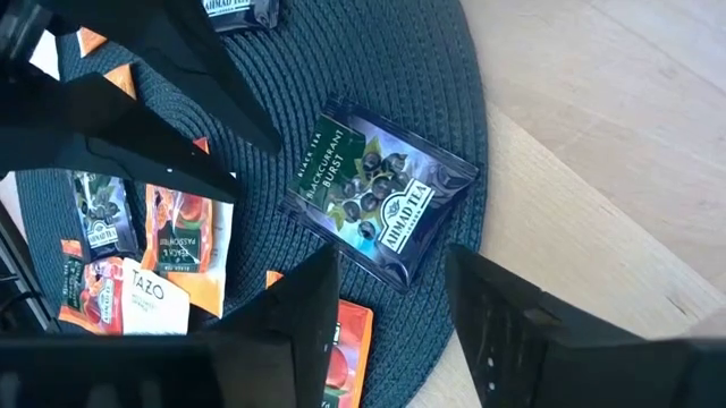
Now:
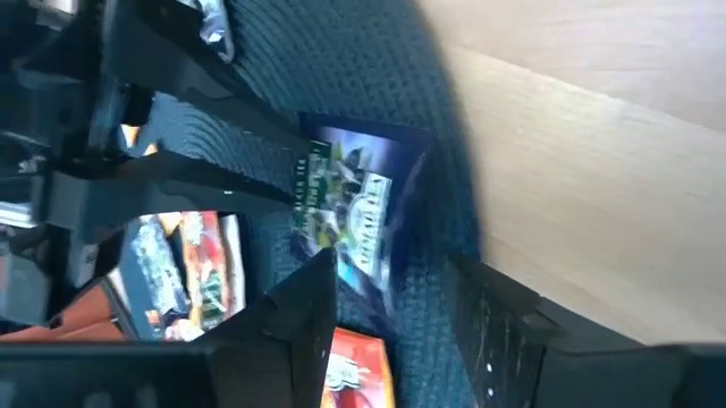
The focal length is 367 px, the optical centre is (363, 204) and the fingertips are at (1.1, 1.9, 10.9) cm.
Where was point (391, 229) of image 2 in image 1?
[424, 225]
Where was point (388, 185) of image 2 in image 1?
[430, 194]
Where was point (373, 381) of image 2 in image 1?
[353, 340]
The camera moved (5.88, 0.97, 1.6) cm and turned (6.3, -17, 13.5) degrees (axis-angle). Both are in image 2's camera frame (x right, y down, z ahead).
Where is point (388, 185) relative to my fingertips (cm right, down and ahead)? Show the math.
In image 1: (430, 194)
Lens distortion: small
Without the rotation = (430, 194) rotated by (-6.3, 17, -13.5) degrees = (552, 205)
Disparity in x = 552 − 388 = 164 px
Pixels from centre = 552 − 363 = 189 px
Depth = (focal length × move right − pixels from centre × move ahead) ÷ disparity = (367 × 5.88 − 189 × 1.6) ÷ 164 = (2157.96 − 302.4) ÷ 164 = 1855.56 ÷ 164 = 11.3 cm
Right of the camera = (x − centre x) × depth ÷ focal length = (388 − 363) × 11.3 ÷ 367 = 0.8 cm
Down from the camera = (y − centre y) × depth ÷ focal length = (185 − 204) × 11.3 ÷ 367 = -0.6 cm
Offset = (right, down, depth) − fingertips = (0.8, -0.6, 11.3) − (1.1, 1.9, 10.9) = (-0.3, -2.5, 0.4) cm
Would closing now pinch that exact spot? no
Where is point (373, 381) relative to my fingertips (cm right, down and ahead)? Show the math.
In image 1: (353, 340)
Lens distortion: small
Without the rotation = (353, 340) rotated by (-6.3, 17, -13.5) degrees = (507, 381)
Disparity in x = 507 − 373 = 134 px
Pixels from centre = 507 − 363 = 144 px
Depth = (focal length × move right − pixels from centre × move ahead) ÷ disparity = (367 × 5.88 − 144 × 1.6) ÷ 134 = (2157.96 − 230.4) ÷ 134 = 1927.56 ÷ 134 = 14.4 cm
Right of the camera = (x − centre x) × depth ÷ focal length = (373 − 363) × 14.4 ÷ 367 = 0.4 cm
Down from the camera = (y − centre y) × depth ÷ focal length = (381 − 204) × 14.4 ÷ 367 = 6.9 cm
Offset = (right, down, depth) − fingertips = (0.4, 6.9, 14.4) − (1.1, 1.9, 10.9) = (-0.7, 5.0, 3.5) cm
Would closing now pinch that exact spot? no
